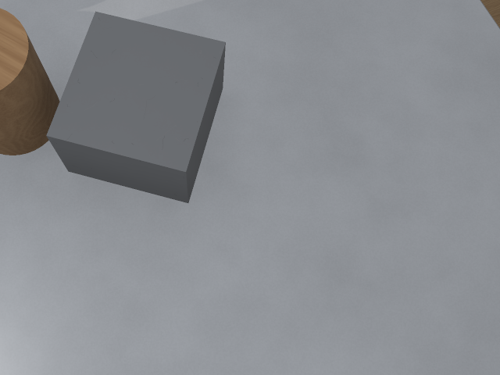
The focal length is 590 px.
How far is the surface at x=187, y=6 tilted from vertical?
about 90°

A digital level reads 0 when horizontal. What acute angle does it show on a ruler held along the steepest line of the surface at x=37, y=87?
about 90°

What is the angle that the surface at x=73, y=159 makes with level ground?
about 90°

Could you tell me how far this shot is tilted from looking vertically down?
about 20°

